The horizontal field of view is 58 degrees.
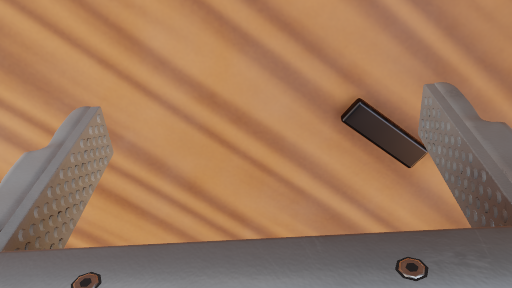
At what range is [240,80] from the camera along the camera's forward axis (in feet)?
0.746

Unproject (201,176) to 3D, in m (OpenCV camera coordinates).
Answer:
(-0.031, 0.018, 0.258)

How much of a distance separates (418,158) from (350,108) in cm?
4.8

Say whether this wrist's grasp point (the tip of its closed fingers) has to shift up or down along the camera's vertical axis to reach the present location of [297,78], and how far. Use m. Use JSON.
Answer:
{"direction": "up", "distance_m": 0.024}

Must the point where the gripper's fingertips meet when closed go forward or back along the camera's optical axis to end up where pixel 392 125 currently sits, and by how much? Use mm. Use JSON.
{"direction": "forward", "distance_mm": 69}

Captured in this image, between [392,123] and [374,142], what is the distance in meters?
0.013

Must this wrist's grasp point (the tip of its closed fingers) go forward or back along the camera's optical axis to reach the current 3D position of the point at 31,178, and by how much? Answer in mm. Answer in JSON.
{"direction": "back", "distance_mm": 41}

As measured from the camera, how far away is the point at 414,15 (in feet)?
0.687

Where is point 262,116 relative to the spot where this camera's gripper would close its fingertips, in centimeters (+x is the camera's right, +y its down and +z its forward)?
(0.2, -0.6, 7.4)

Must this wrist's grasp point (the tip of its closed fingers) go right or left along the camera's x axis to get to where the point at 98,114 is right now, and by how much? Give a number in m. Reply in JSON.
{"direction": "left", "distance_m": 0.056}

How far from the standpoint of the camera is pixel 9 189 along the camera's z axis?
120 millimetres

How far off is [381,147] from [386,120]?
16 millimetres

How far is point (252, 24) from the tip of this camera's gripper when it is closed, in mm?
68

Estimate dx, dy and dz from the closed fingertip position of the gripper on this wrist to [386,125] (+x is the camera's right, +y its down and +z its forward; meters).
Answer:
(0.064, -0.001, 0.069)

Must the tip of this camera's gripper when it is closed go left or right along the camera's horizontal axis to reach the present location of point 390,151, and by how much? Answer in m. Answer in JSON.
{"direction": "right", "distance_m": 0.069}

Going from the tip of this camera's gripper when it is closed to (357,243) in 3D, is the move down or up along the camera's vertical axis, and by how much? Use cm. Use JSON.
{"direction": "down", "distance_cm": 2.5}

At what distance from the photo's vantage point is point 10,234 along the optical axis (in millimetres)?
105

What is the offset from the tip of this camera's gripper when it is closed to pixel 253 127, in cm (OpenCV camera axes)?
(-0.3, 0.0, 7.7)

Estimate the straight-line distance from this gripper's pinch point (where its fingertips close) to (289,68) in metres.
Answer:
0.068

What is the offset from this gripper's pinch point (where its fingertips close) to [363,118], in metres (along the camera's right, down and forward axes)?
(0.052, -0.004, 0.067)
